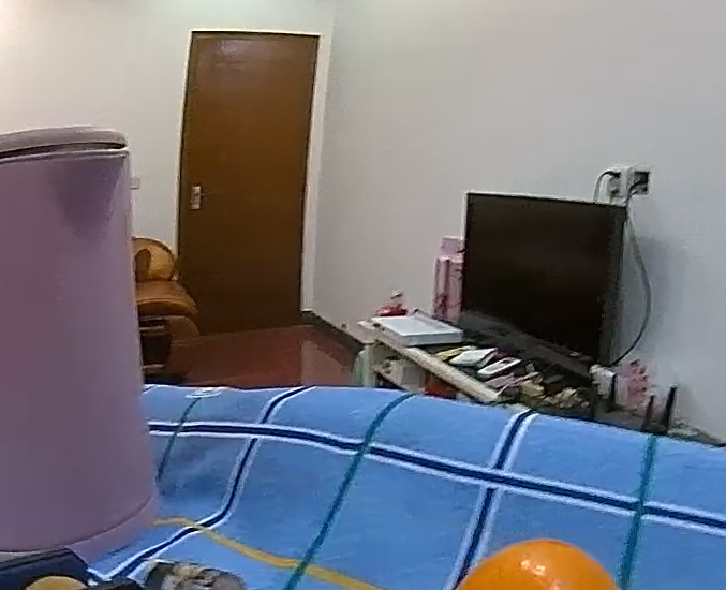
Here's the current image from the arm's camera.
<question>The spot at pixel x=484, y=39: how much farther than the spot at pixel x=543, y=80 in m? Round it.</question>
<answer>~0.4 m.</answer>
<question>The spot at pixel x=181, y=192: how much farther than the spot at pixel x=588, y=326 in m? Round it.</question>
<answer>~2.6 m.</answer>
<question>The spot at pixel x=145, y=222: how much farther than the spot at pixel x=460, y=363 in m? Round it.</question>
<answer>~2.2 m.</answer>
